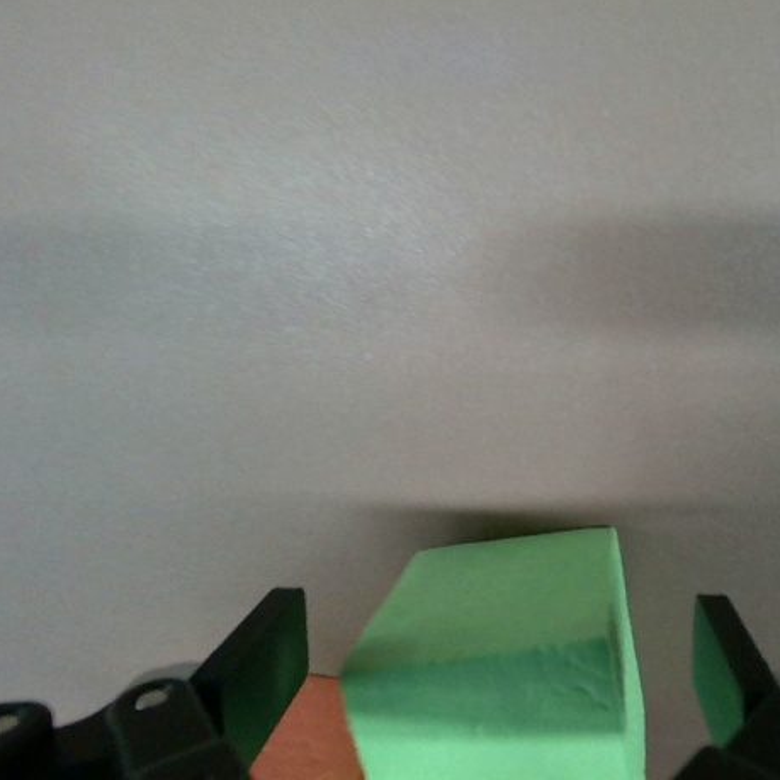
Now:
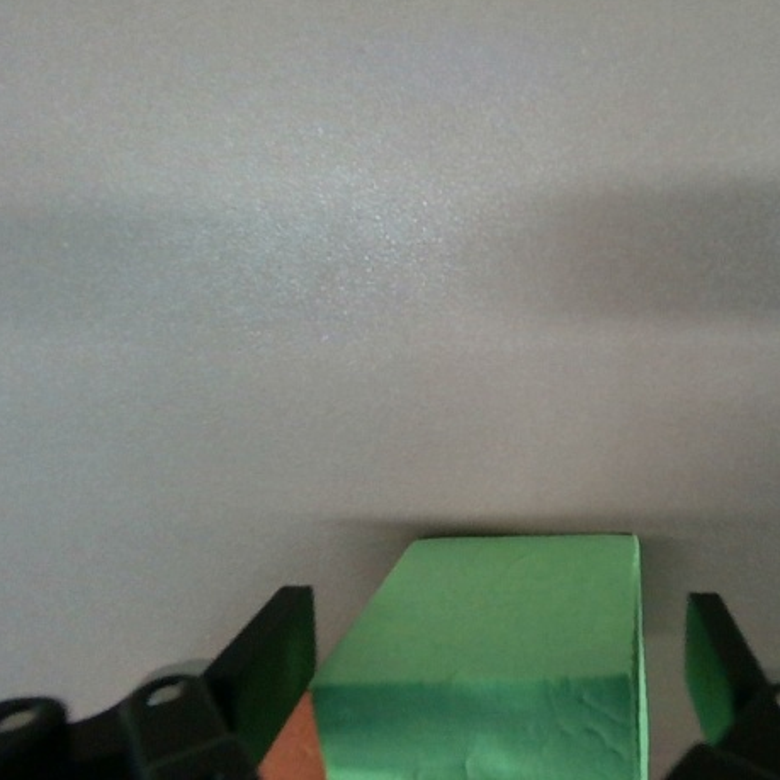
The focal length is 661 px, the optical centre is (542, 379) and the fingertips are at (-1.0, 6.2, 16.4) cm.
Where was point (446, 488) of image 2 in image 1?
[453, 483]
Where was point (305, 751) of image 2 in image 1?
[340, 730]
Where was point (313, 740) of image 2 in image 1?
[344, 719]
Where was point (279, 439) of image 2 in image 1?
[293, 436]
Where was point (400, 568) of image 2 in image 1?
[409, 569]
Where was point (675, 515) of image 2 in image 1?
[675, 516]
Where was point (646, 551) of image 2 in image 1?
[646, 547]
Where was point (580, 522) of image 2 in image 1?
[578, 514]
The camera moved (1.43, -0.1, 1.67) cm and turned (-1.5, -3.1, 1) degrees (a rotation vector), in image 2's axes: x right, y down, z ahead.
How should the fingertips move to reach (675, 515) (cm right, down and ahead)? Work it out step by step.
In image 1: (675, 516)
Lens distortion: small
With the camera's turn undone = (675, 516) rotated by (1.5, 3.1, -1) degrees = (714, 497)
Parallax in x = 714 − 675 = 39 px
Pixels from centre = 714 − 542 = 172 px
Depth = (focal length × move right − pixels from centre × move ahead) / parallax = (661 × 1.43 − 172 × 1.67) / 39 = (945.23 − 287.24) / 39 = 657.99 / 39 = 16.9 cm
Right of the camera = (x − centre x) × depth / focal length = (675 − 542) × 16.9 / 661 = 3.4 cm
Down from the camera = (y − centre y) × depth / focal length = (515 − 379) × 16.9 / 661 = 3.5 cm
From the fingertips = (right, down, depth) − fingertips = (3.4, 3.5, 16.9) − (-1.0, 6.2, 16.4) = (4.4, -2.7, 0.5) cm
If I closed now, would that point be between the fingertips? no
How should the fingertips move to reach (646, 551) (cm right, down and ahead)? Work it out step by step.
In image 1: (646, 547)
Lens distortion: small
With the camera's turn undone = (646, 547) rotated by (1.5, 3.1, -1) degrees = (685, 528)
Parallax in x = 685 − 646 = 39 px
Pixels from centre = 685 − 542 = 143 px
Depth = (focal length × move right − pixels from centre × move ahead) / parallax = (661 × 1.43 − 143 × 1.67) / 39 = (945.23 − 238.81) / 39 = 706.42 / 39 = 18.1 cm
Right of the camera = (x − centre x) × depth / focal length = (646 − 542) × 18.1 / 661 = 2.8 cm
Down from the camera = (y − centre y) × depth / focal length = (551 − 379) × 18.1 / 661 = 4.7 cm
From the fingertips = (right, down, depth) − fingertips = (2.8, 4.7, 18.1) − (-1.0, 6.2, 16.4) = (3.8, -1.5, 1.7) cm
If I closed now, would that point be between the fingertips? no
